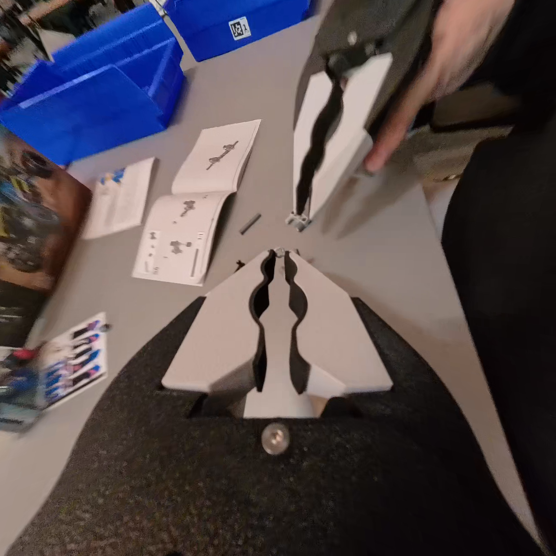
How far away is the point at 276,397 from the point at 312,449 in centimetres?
14.7

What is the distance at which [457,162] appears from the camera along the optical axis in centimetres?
104.2

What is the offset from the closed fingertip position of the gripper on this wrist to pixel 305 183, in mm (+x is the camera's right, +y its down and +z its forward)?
(21, -60, 30)

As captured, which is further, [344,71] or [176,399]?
[344,71]

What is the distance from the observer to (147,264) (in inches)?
11.02

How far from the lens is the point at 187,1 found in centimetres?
46.1

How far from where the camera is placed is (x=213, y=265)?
10.09 inches

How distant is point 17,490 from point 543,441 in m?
0.399

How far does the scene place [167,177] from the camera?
1.155 feet

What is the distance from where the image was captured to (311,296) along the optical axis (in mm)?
97

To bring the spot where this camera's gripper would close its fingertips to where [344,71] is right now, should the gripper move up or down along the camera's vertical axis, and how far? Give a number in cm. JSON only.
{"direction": "up", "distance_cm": 13.6}

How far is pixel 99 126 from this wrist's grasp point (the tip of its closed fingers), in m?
0.468

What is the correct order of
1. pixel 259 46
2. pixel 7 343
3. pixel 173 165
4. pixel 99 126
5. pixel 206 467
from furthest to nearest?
1. pixel 259 46
2. pixel 99 126
3. pixel 173 165
4. pixel 7 343
5. pixel 206 467

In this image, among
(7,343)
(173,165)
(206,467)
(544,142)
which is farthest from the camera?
(173,165)

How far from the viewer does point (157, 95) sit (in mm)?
376

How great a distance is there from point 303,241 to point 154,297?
0.578 feet

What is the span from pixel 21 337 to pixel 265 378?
1.012 ft

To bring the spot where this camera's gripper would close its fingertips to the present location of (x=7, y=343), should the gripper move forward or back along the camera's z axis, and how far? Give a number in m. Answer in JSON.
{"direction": "forward", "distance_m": 0.114}

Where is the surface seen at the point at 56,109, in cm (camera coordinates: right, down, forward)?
(-35.4, -26.9, 37.3)

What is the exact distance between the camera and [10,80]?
1.446 metres

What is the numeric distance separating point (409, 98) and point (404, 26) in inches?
1.40

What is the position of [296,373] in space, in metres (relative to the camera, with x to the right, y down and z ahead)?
(0.006, 0.032, 0.077)

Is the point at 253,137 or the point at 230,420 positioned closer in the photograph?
the point at 230,420

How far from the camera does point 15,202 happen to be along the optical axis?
289mm

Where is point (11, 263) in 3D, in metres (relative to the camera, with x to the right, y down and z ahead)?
(-0.315, -0.017, 0.275)

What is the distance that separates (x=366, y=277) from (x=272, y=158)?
0.202m

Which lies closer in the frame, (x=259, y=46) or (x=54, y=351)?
(x=54, y=351)
